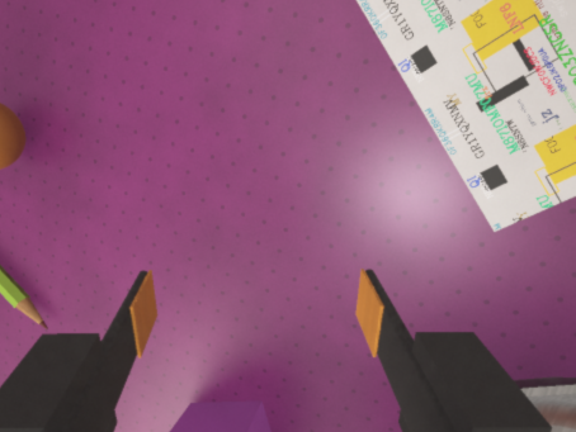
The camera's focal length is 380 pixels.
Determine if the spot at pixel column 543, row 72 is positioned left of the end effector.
no
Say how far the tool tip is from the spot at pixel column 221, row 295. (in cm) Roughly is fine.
about 7 centimeters
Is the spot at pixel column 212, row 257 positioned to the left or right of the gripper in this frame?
left
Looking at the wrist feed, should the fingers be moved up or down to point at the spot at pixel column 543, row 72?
up
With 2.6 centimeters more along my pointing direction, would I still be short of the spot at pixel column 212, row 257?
yes
